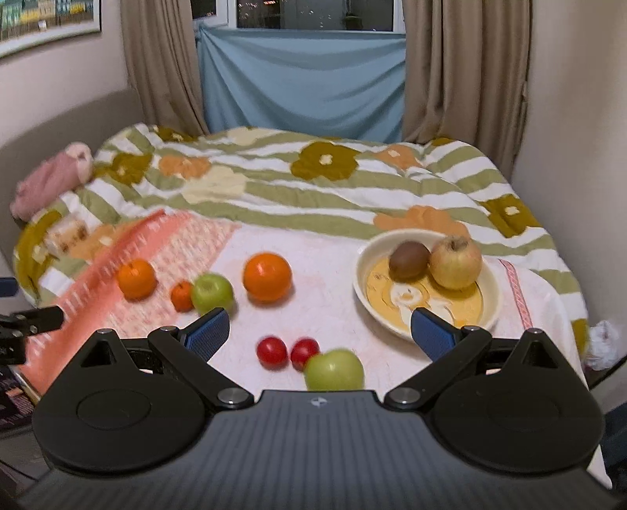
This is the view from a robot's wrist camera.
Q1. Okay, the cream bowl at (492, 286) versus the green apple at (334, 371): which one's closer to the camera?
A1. the green apple

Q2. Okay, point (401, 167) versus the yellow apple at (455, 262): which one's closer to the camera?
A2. the yellow apple at (455, 262)

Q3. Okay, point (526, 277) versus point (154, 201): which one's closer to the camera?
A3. point (526, 277)

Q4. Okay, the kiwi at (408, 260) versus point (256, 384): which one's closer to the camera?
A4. point (256, 384)

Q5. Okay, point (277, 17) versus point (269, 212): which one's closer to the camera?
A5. point (269, 212)

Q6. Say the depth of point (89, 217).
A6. 0.791 m

